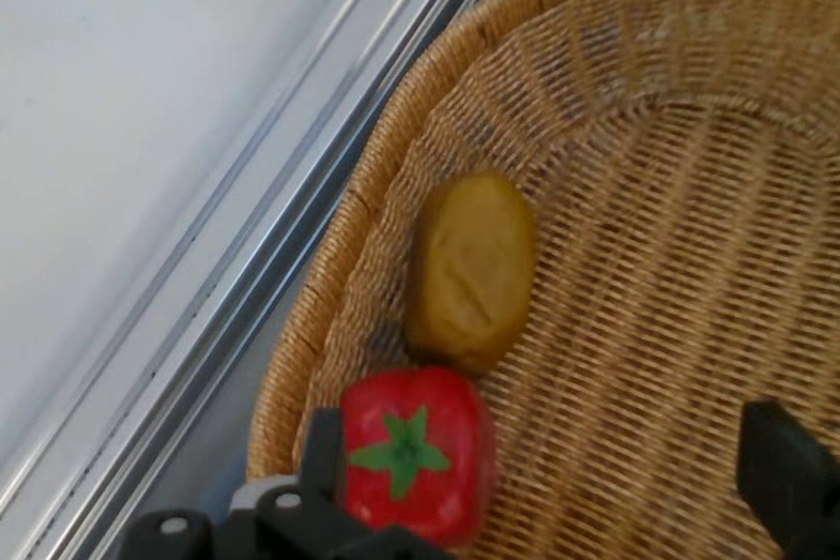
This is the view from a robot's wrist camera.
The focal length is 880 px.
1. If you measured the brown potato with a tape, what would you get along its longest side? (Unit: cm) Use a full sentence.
The actual length of the brown potato is close to 9.0cm.
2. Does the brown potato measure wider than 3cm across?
yep
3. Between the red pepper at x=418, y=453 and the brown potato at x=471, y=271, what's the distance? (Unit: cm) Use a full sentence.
The red pepper and the brown potato sit about 8.0cm from each other.
